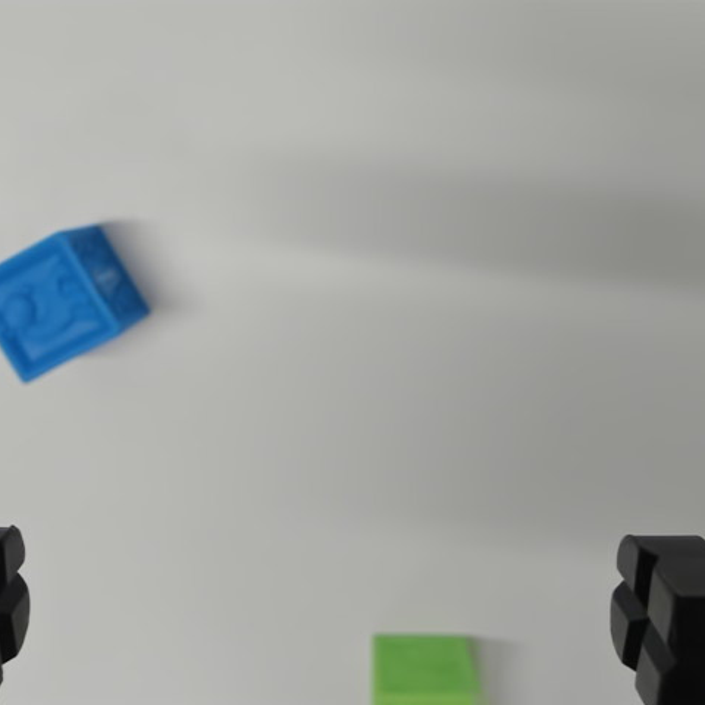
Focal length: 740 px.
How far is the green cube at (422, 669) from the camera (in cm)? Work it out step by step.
Actual span ≈ 5.5 cm
Opposite edges: (373, 669), (475, 669)
Span in the image = 475 - 373 = 102 px
Distance from the camera = focal length × actual span / span in the image = 740 × 5.5 / 102 = 39.9 cm
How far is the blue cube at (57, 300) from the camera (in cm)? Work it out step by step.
Actual span ≈ 5.3 cm
Opposite edges: (29, 249), (84, 351)
Span in the image = √((84 - 29)² + (351 - 249)²) = 116 px
Distance from the camera = focal length × actual span / span in the image = 740 × 5.3 / 116 = 33.8 cm
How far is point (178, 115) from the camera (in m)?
0.377
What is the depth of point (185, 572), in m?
0.428
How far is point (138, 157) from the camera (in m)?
0.382
